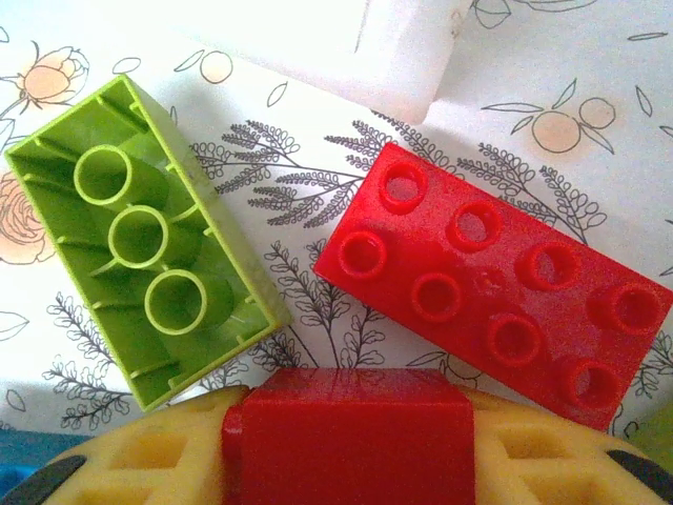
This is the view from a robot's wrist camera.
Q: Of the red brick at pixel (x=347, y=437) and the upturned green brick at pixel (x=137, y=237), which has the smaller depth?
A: Going with the red brick.
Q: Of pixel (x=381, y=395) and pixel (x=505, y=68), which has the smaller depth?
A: Going with pixel (x=381, y=395).
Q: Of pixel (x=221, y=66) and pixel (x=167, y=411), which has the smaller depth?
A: Going with pixel (x=167, y=411).
